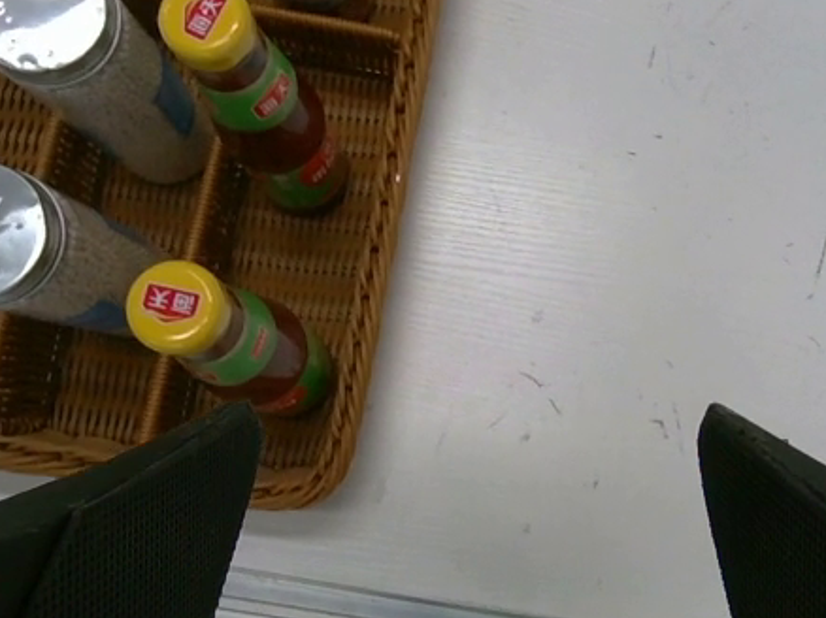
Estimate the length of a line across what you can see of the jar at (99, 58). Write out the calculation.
Physical size ≈ 5.4 cm
Endpoints: (56, 109), (133, 19)
Size in the image = √((133 - 56)² + (109 - 19)²) = 118 px
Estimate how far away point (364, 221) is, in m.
0.46
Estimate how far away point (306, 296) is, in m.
0.45
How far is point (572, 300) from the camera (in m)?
0.47
